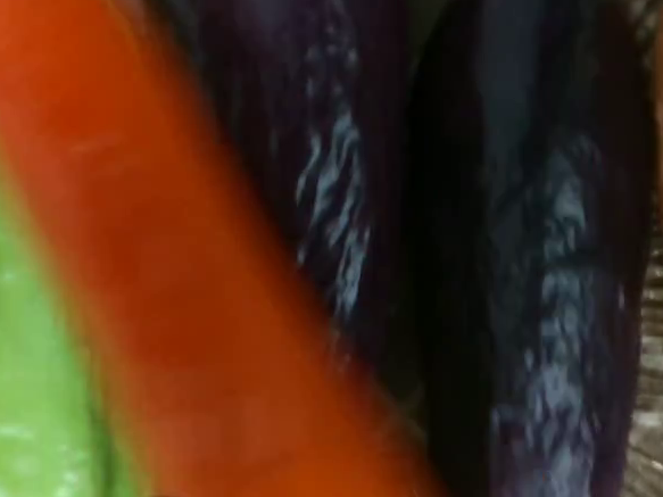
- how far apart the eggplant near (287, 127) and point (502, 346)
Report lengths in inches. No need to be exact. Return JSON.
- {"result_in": 2}
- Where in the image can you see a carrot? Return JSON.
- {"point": [185, 331]}
